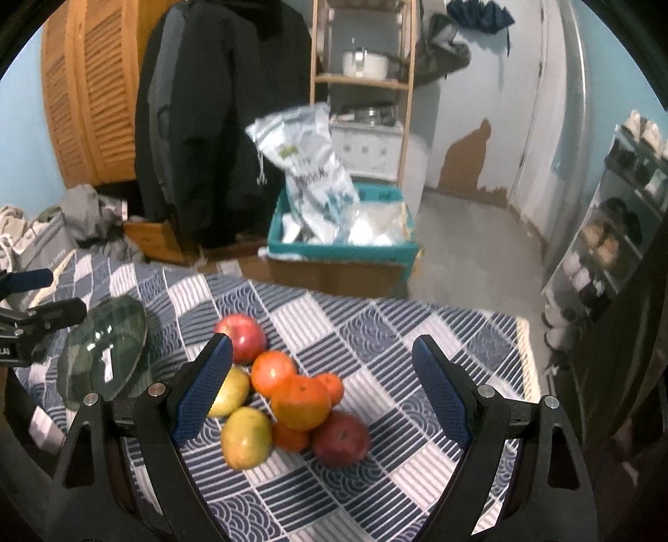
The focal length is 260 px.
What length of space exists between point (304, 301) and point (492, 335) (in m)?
0.32

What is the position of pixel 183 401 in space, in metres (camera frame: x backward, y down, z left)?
(-0.067, 0.043, 0.045)

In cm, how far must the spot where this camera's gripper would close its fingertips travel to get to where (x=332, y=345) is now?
25.5

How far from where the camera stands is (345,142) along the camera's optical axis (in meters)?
0.69

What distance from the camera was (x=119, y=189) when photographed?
847 millimetres

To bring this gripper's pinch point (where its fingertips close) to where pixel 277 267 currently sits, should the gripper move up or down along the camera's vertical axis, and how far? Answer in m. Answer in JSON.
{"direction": "up", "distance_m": 0.042}

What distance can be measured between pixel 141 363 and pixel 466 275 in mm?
1165

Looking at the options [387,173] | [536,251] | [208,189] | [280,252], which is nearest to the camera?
[280,252]

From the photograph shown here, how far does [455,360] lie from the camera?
345mm

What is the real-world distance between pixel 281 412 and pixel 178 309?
0.27 metres

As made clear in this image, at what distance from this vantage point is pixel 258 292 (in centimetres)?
41.9

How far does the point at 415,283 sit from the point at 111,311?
994mm

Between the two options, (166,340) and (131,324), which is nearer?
(166,340)

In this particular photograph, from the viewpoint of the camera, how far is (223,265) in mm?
805

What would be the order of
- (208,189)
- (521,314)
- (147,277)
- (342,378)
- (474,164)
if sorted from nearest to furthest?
1. (342,378)
2. (147,277)
3. (208,189)
4. (521,314)
5. (474,164)

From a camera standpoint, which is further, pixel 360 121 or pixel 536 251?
pixel 536 251

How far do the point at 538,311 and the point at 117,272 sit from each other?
4.904ft

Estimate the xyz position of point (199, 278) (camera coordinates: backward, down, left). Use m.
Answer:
(-0.430, 0.016, 0.225)

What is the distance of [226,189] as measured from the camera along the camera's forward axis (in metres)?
0.69

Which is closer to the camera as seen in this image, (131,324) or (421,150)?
(131,324)

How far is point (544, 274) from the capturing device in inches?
39.46

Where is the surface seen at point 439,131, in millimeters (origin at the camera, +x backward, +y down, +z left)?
(-1282, -837, -700)

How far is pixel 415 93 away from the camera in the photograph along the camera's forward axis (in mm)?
792

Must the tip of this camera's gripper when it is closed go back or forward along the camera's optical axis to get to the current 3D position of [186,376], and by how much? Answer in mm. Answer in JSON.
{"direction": "back", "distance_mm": 52}

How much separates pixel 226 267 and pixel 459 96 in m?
1.52

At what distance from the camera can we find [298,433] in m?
0.25

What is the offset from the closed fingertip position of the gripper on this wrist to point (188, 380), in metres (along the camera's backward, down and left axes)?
(0.053, 0.003, 0.049)
